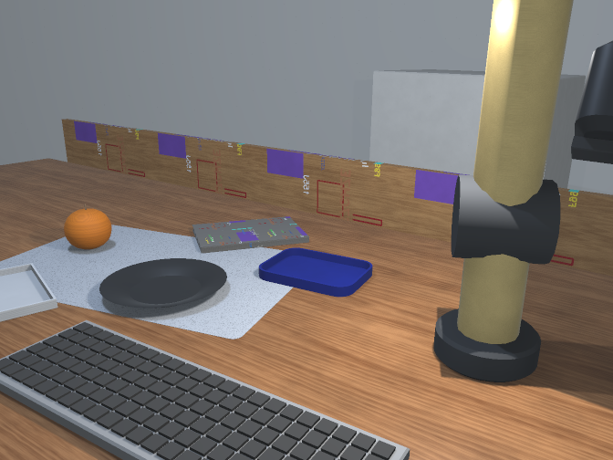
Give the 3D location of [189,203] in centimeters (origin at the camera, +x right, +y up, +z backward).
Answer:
(-26.9, 6.0, -123.9)

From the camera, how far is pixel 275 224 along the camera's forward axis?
3.482 feet

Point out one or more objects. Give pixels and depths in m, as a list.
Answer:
- book [248,234]: 1.002 m
- plate [162,283]: 0.805 m
- keyboard [169,404]: 0.513 m

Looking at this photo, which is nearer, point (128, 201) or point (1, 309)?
point (1, 309)

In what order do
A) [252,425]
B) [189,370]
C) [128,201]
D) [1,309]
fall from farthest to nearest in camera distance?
[128,201] → [1,309] → [189,370] → [252,425]

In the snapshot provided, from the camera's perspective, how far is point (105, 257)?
91.4cm

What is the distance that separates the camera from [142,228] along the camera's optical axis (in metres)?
1.065

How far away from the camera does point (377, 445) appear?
45.2 centimetres

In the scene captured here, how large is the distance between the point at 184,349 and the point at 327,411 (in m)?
0.203

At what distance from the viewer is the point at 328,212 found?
1.230m

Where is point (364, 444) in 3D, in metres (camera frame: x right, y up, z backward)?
(0.050, -0.185, -0.453)

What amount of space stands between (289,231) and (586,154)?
810mm

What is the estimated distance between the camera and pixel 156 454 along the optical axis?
45.1 cm

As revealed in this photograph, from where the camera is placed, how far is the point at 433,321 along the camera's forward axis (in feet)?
2.289

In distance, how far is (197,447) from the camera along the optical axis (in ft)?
1.488

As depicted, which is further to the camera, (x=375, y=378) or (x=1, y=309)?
(x=1, y=309)

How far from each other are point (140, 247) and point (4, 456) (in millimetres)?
518

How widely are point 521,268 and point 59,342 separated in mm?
520
